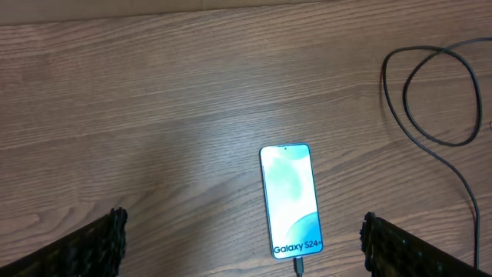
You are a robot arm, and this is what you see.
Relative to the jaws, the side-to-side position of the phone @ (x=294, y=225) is 0.07 m to the right.
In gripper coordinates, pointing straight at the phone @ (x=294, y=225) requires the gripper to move down.
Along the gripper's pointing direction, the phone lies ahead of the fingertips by 0.19 m.
